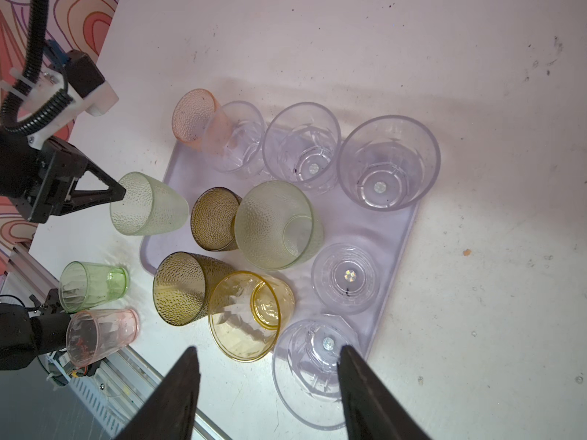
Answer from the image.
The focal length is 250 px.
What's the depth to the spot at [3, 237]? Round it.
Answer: About 52 centimetres.
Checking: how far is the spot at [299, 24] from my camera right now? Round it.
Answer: That's 38 centimetres.
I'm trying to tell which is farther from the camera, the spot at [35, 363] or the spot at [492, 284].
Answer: The spot at [35, 363] is the farther one.
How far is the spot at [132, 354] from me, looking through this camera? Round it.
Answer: That's 39 centimetres.
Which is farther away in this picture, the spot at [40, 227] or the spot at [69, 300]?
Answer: The spot at [40, 227] is further away.
